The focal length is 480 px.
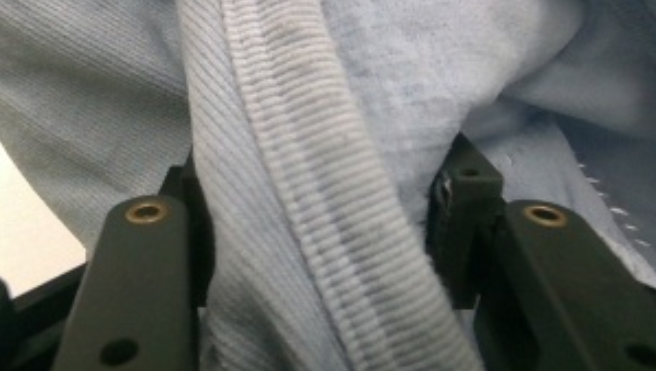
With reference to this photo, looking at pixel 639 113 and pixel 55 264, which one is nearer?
pixel 639 113

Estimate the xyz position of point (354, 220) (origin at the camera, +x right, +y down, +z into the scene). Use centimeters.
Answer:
(0.4, 0.5, 7.3)

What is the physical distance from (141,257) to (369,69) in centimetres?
5.2

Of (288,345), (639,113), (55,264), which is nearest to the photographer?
(288,345)

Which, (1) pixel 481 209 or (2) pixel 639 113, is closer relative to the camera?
(1) pixel 481 209

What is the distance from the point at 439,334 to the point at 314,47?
0.049 metres

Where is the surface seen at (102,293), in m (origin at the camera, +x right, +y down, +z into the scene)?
(-0.029, 0.014, 0.059)

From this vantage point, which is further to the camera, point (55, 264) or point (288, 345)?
point (55, 264)

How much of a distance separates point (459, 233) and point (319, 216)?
29mm

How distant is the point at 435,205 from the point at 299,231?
29 mm

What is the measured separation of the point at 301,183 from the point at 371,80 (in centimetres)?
2.7

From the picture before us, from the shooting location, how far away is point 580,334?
2.28 inches

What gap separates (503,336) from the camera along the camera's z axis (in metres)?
0.079

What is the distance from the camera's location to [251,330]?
77 mm

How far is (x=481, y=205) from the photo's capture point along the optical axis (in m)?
0.087

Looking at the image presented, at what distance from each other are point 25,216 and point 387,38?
244 mm

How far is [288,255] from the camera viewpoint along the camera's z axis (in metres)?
0.074

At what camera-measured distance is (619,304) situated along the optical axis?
6.3 cm

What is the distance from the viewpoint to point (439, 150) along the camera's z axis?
91 mm

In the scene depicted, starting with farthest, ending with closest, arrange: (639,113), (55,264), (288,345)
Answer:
(55,264), (639,113), (288,345)

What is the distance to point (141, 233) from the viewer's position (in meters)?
0.071

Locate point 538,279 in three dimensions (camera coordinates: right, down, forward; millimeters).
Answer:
(29, 13, 68)

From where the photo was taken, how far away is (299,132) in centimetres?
7.5
